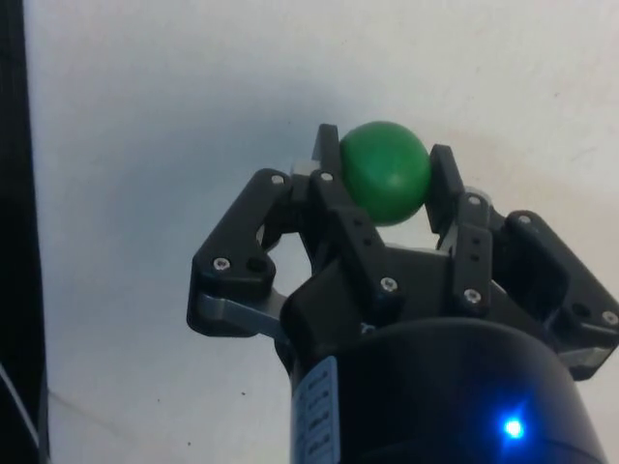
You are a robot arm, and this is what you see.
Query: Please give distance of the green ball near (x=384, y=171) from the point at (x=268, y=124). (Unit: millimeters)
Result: approximately 145mm
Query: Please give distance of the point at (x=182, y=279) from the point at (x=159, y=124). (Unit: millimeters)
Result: approximately 116mm
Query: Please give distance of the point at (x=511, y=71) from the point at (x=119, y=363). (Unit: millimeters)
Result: approximately 346mm
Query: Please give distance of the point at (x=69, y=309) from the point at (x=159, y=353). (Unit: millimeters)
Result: approximately 72mm
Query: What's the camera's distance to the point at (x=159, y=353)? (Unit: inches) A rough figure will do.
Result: approximately 18in
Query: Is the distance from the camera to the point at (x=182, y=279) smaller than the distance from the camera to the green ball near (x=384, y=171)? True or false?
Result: false
